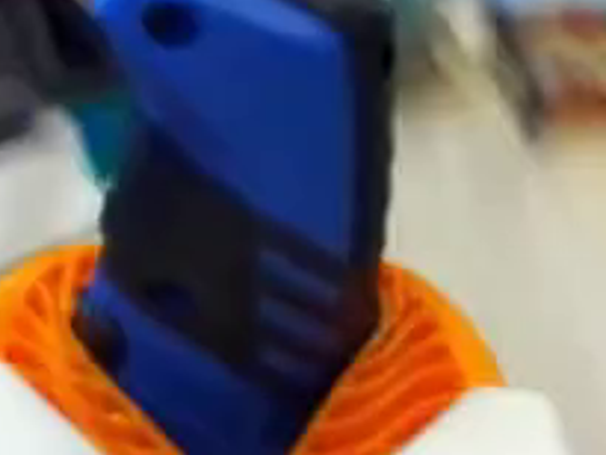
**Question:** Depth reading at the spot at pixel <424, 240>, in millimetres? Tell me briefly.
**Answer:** Estimated at 682 mm.

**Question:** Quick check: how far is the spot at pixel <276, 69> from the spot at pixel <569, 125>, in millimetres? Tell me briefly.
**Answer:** Around 641 mm, point to point.

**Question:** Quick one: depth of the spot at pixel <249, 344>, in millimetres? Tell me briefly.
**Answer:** Approximately 153 mm.

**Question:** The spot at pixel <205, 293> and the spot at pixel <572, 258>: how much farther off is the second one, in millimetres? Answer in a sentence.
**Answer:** I'd say 499 mm.

